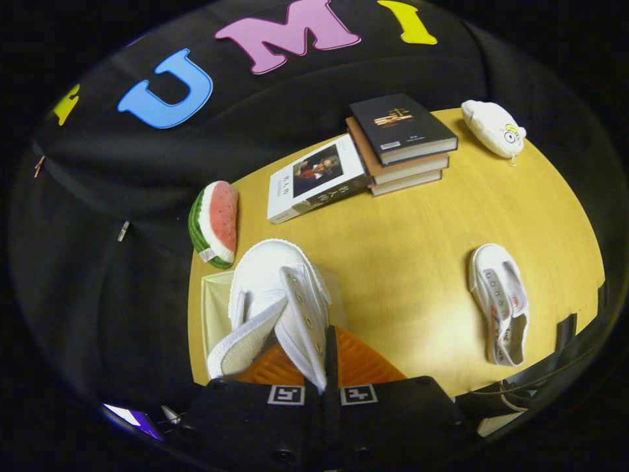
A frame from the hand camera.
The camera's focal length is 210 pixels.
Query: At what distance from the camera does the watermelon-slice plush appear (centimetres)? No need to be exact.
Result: From the look of it, the watermelon-slice plush is 53 centimeters from the camera.
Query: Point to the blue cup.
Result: I can't find the blue cup in this picture.
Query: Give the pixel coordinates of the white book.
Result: x=317, y=176
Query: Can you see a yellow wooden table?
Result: Yes
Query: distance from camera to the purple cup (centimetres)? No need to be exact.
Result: I can't spot any purple cup.
